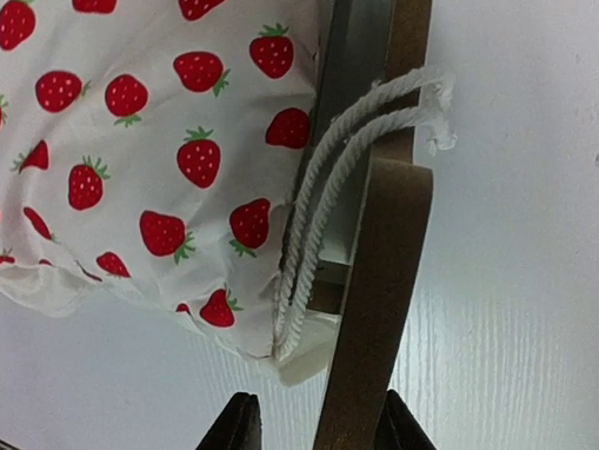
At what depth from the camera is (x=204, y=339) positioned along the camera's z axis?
25.6 centimetres

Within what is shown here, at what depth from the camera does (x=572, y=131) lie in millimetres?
186

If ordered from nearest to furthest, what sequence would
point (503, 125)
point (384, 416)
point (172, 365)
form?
1. point (384, 416)
2. point (503, 125)
3. point (172, 365)

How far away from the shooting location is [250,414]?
0.090m

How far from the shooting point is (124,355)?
27.6 centimetres

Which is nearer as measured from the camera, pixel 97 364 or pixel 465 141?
pixel 465 141

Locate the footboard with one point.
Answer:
(379, 276)

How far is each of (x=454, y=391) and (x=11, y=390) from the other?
41.7 centimetres

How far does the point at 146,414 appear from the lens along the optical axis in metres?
0.278

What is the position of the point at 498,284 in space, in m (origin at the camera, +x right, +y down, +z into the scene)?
(0.111, 0.034, 0.206)

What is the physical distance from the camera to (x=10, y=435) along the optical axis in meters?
0.344

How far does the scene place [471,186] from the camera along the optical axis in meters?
0.205

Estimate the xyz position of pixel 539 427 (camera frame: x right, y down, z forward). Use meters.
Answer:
(0.152, 0.132, 0.207)

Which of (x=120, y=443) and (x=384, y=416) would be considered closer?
(x=384, y=416)

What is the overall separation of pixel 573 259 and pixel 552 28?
0.441ft

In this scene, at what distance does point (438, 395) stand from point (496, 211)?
0.376ft

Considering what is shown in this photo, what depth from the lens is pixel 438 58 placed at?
0.662ft

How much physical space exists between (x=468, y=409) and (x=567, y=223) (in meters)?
0.126
